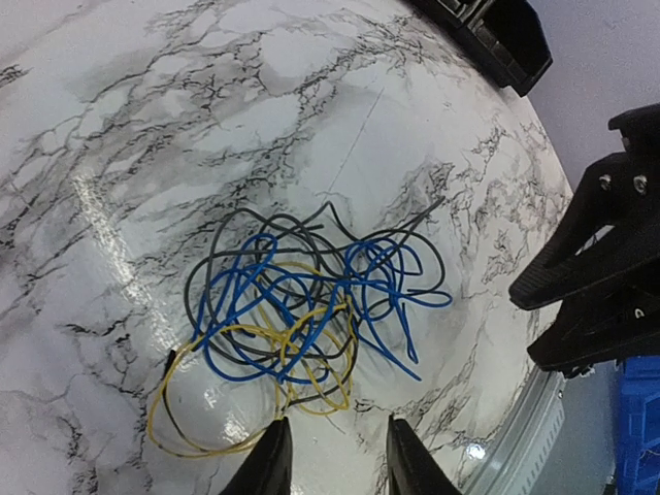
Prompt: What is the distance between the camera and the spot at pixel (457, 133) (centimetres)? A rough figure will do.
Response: Maybe 29 centimetres.

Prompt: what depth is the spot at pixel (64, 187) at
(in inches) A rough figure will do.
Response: It's about 5 inches away.

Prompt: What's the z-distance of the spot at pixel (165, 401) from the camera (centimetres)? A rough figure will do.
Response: Estimated at 13 centimetres.

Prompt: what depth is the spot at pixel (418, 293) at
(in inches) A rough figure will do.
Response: 9 inches or so.

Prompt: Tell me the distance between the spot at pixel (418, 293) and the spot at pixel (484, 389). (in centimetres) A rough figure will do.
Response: Best guess: 11 centimetres.

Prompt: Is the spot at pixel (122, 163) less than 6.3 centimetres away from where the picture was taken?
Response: No

